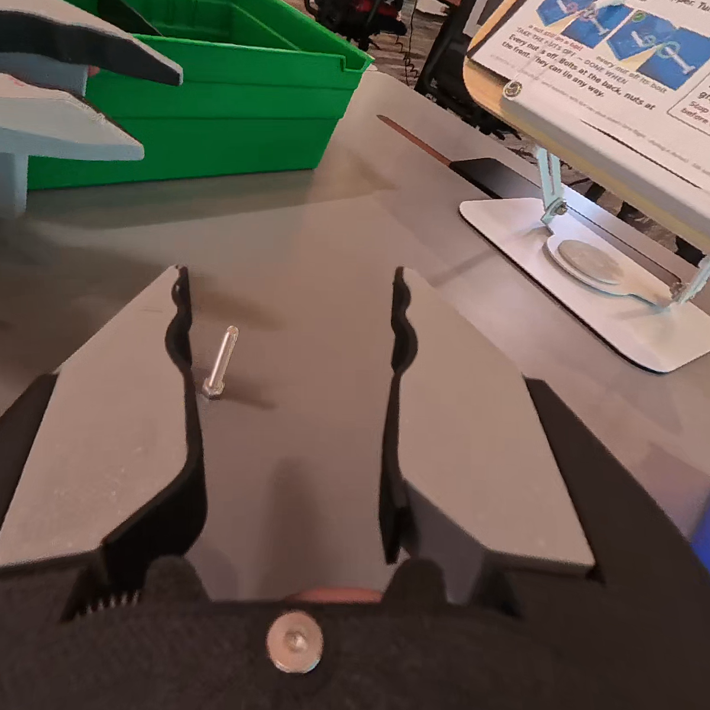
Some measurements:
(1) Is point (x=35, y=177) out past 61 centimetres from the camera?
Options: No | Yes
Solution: No
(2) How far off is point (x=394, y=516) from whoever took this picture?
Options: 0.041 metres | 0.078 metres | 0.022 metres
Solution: 0.078 metres
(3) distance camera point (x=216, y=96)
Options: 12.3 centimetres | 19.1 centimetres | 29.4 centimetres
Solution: 29.4 centimetres
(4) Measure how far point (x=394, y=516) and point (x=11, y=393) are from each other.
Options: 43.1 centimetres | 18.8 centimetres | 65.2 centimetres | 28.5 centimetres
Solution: 18.8 centimetres
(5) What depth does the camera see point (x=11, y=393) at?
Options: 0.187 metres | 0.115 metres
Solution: 0.187 metres
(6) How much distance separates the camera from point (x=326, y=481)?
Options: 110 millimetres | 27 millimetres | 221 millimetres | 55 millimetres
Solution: 221 millimetres
